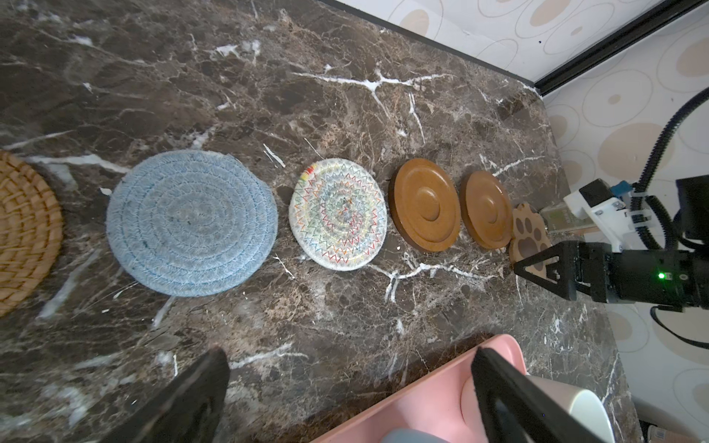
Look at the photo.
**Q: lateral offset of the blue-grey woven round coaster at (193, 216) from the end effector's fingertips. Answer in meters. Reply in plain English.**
The lateral offset of the blue-grey woven round coaster at (193, 216) from the gripper fingertips is 0.114 meters to the left.

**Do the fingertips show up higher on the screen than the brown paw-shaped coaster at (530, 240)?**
No.

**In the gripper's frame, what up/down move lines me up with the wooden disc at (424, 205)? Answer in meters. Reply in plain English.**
The up/down offset of the wooden disc at (424, 205) from the tool axis, in the end effector's frame, is 0.031 meters down.

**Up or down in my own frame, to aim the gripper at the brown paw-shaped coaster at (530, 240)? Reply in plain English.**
To aim directly at the brown paw-shaped coaster at (530, 240), the end effector must shift, in its own frame, down.

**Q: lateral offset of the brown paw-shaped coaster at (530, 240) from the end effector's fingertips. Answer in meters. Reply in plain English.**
The lateral offset of the brown paw-shaped coaster at (530, 240) from the gripper fingertips is 0.297 meters to the right.

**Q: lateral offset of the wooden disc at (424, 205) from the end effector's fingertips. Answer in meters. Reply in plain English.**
The lateral offset of the wooden disc at (424, 205) from the gripper fingertips is 0.093 meters to the right.

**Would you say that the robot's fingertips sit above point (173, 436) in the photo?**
Yes.

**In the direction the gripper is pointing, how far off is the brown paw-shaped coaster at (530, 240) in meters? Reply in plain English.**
The forward offset of the brown paw-shaped coaster at (530, 240) from the gripper's fingertips along the gripper's pointing direction is 0.285 meters.

